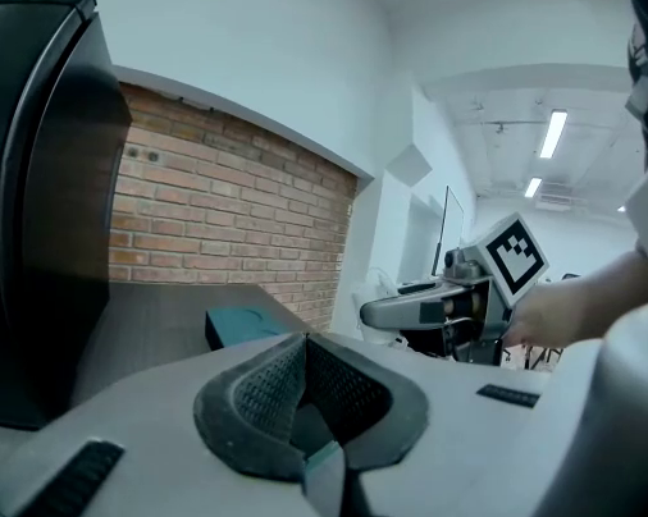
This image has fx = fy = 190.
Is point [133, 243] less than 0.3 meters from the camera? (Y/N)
N
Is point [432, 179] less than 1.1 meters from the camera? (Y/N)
N
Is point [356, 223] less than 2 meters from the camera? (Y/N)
Y
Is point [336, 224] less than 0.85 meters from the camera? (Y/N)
N
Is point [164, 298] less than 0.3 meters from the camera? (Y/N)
N
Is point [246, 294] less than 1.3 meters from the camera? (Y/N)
Y
